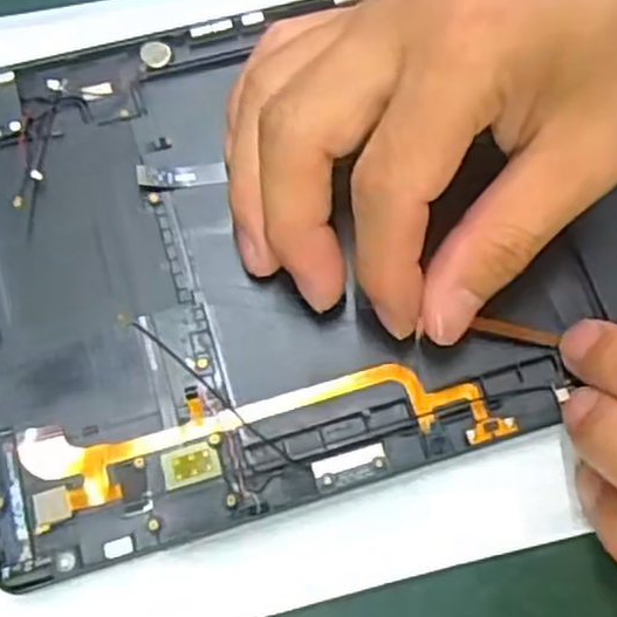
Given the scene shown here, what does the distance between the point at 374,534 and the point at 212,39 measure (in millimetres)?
163

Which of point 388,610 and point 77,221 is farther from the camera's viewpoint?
point 77,221

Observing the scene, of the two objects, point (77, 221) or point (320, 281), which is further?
point (77, 221)

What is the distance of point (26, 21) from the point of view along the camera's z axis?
274mm

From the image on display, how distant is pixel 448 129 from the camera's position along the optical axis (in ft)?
0.648

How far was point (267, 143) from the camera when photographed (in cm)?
21.2

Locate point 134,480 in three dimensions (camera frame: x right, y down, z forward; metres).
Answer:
(-0.046, 0.045, 0.222)

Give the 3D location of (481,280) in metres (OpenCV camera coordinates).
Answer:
(0.046, -0.008, 0.220)

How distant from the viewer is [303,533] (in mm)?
218

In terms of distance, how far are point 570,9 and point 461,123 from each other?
0.039m

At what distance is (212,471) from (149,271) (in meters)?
0.062

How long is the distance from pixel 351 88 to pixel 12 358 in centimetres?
11.9

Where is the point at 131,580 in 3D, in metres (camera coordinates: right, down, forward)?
(-0.044, 0.068, 0.212)

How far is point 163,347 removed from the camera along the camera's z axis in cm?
23.6

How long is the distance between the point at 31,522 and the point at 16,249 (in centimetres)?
8.0

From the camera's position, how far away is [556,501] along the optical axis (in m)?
0.226

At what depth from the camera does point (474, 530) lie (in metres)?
0.221

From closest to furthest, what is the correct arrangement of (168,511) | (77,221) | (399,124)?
1. (399,124)
2. (168,511)
3. (77,221)

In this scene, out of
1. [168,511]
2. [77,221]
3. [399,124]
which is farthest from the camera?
[77,221]

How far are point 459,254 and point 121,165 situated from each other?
0.108m

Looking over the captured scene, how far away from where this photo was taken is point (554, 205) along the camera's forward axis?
21.5 cm

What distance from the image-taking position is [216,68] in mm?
267
